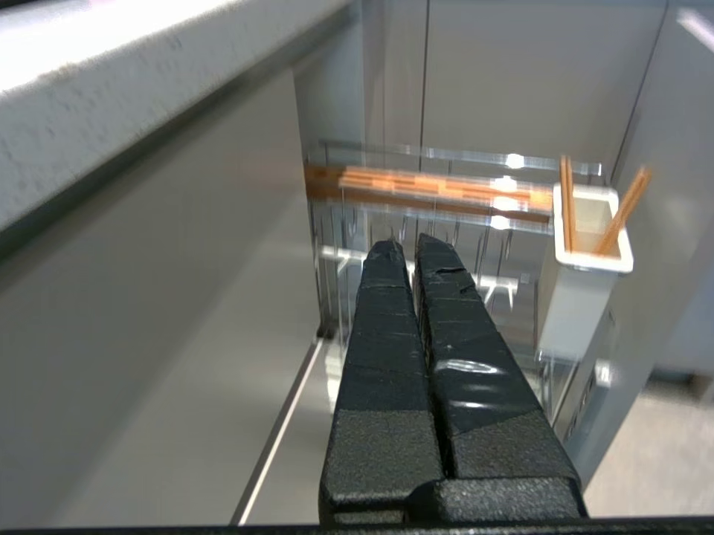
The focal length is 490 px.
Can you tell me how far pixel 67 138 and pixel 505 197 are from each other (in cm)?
53.1

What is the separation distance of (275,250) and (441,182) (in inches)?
11.31

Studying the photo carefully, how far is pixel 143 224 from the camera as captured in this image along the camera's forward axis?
25.9cm

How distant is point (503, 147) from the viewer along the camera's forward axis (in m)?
0.802

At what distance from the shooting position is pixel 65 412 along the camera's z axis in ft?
0.738

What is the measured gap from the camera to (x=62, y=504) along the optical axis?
0.767 feet

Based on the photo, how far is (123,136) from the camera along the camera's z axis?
0.675 ft

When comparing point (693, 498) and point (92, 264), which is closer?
point (92, 264)

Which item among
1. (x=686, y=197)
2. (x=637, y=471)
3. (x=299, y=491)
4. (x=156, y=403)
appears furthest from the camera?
(x=637, y=471)

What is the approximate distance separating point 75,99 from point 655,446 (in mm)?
1088

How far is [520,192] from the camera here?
2.025 feet

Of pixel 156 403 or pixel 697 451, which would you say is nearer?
pixel 156 403

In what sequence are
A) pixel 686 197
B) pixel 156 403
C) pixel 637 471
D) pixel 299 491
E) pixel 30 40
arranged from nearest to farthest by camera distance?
1. pixel 30 40
2. pixel 156 403
3. pixel 686 197
4. pixel 299 491
5. pixel 637 471

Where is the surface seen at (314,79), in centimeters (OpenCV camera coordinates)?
(-6.5, -28.2, 72.4)

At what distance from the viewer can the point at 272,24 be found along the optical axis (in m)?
0.324

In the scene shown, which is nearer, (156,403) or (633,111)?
(156,403)

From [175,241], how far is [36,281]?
96 millimetres

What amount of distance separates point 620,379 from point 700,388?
23.61 inches

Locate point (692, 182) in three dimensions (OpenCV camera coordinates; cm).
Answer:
(32.5, -8.3, 45.8)

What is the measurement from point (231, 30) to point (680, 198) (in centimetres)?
44.9

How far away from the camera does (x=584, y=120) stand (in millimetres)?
740

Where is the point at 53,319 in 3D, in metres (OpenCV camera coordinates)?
(-0.133, 0.023, 0.211)

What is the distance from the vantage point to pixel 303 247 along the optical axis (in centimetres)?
53.0
